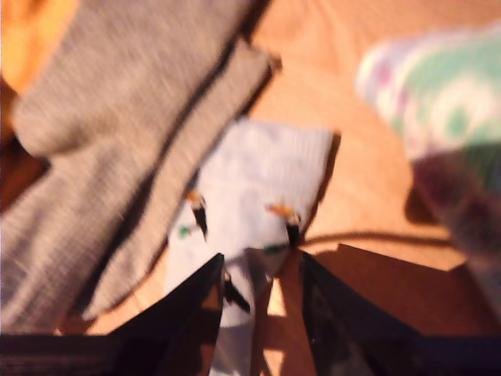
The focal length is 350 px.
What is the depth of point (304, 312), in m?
0.120
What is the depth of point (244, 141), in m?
0.166
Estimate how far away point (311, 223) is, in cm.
16.2
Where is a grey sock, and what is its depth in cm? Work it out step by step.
Pixel: (117, 133)
Endpoints: (23, 94), (183, 194)
Apparent size = √((183 - 23)² + (194 - 94)²) = 189 px
Actual size ≈ 9.6 cm
Distance from the camera = focal length × actual size / apparent size = 350 × 9.6 / 189 = 17.8 cm
